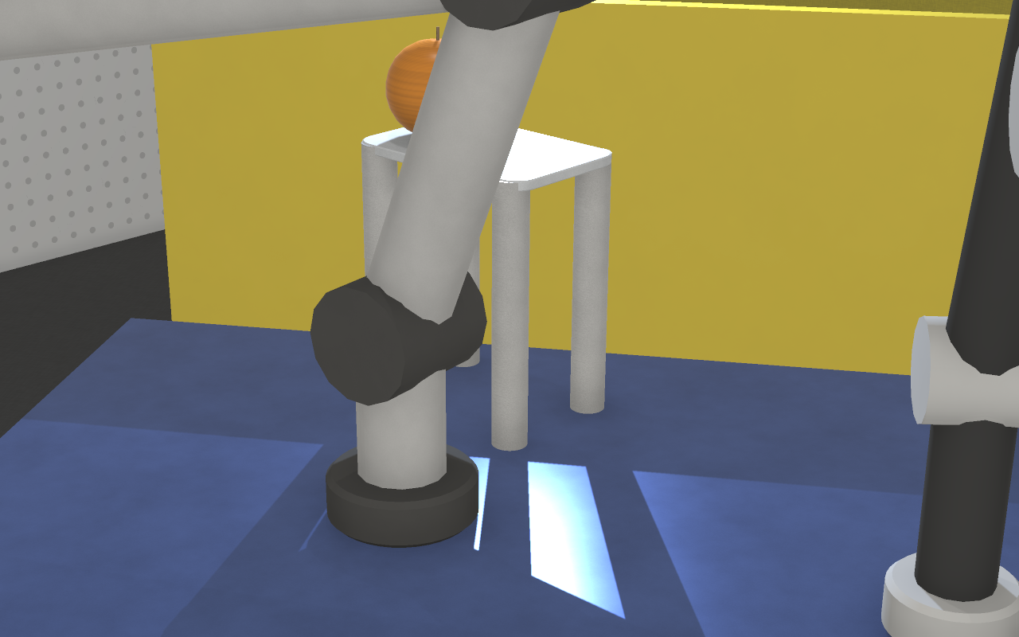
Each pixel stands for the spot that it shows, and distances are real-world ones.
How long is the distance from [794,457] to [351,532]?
352 mm

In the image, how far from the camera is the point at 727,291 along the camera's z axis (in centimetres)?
152.9

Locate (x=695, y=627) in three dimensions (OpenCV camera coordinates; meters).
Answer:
(0.116, 0.193, 1.021)

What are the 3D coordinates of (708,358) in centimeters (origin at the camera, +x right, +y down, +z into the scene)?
(18.9, 3.8, 155.6)

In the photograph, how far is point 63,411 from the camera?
1.317 meters

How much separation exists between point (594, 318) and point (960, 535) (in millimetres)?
397

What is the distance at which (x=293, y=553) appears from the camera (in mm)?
1105

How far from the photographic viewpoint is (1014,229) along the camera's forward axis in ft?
2.818

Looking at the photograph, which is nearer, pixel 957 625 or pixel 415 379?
pixel 957 625

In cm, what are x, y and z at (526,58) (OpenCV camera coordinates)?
(1.0, -15.4, 96.9)

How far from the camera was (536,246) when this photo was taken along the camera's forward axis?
5.072 ft

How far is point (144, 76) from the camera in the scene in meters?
4.049

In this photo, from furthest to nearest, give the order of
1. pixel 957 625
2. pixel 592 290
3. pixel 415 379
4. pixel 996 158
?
pixel 592 290, pixel 415 379, pixel 957 625, pixel 996 158

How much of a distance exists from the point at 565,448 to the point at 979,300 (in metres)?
0.434

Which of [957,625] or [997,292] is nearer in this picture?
[997,292]

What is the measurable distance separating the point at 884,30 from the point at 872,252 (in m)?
0.202

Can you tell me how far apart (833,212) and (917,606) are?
570 mm

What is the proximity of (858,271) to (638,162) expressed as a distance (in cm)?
22.5

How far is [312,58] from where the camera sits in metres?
1.519

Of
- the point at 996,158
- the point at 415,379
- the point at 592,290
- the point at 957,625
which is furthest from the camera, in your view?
the point at 592,290

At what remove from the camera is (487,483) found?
47.34 inches

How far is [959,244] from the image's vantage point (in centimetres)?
147.3

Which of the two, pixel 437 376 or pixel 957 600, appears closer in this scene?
pixel 957 600
